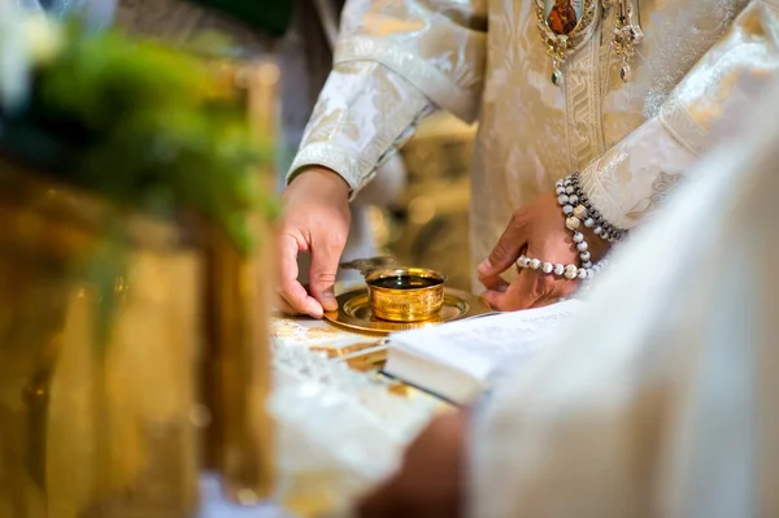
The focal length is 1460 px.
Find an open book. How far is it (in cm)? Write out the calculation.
Location: (470, 349)
Endpoints: (387, 373), (582, 303)
Apparent size = √((582 − 387)² + (373 − 303)²) = 207 px
Actual size ≈ 17.3 cm
Distance = focal length × actual size / apparent size = 1460 × 17.3 / 207 = 122.0 cm
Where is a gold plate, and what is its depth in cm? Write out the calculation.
Location: (374, 325)
Endpoints: (325, 317), (488, 308)
Apparent size = √((488 − 325)² + (317 − 308)²) = 163 px
Actual size ≈ 16.4 cm
Distance = focal length × actual size / apparent size = 1460 × 16.4 / 163 = 146.9 cm
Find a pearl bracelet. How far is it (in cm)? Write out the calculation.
Location: (562, 268)
Endpoints: (517, 264), (605, 266)
Apparent size = √((605 − 517)² + (266 − 264)²) = 88 px
Actual size ≈ 8.8 cm
Distance = focal length × actual size / apparent size = 1460 × 8.8 / 88 = 146.0 cm
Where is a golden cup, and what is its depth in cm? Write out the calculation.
Location: (405, 294)
Endpoints: (368, 292), (443, 294)
Apparent size = √((443 − 368)² + (294 − 292)²) = 75 px
Actual size ≈ 7.3 cm
Distance = focal length × actual size / apparent size = 1460 × 7.3 / 75 = 142.1 cm
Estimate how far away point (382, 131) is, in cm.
168.1
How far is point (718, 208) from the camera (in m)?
1.007
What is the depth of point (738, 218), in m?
0.995
